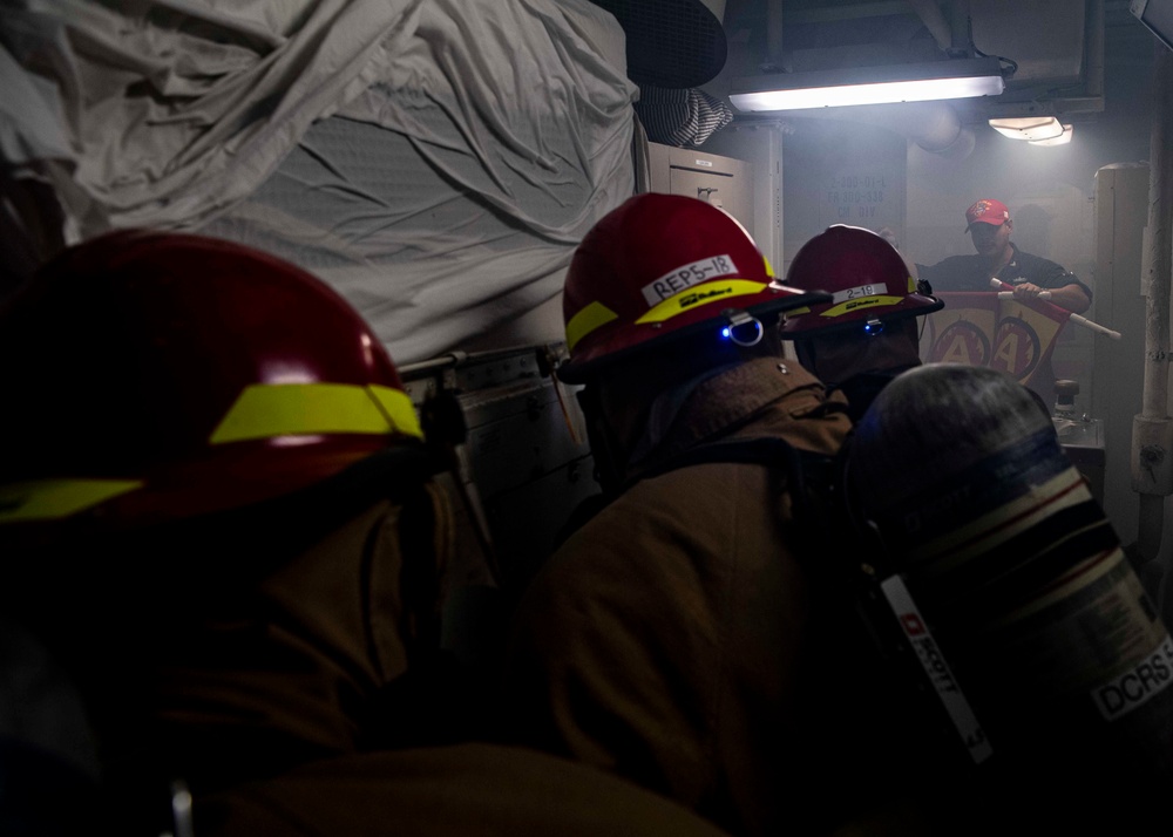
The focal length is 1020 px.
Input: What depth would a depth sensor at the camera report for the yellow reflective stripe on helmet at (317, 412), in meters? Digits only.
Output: 0.69
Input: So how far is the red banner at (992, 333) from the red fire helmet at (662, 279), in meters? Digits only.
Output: 2.15
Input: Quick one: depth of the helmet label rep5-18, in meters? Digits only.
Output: 1.15
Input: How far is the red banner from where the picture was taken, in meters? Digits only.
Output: 2.99
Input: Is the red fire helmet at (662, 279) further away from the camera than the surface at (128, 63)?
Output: yes
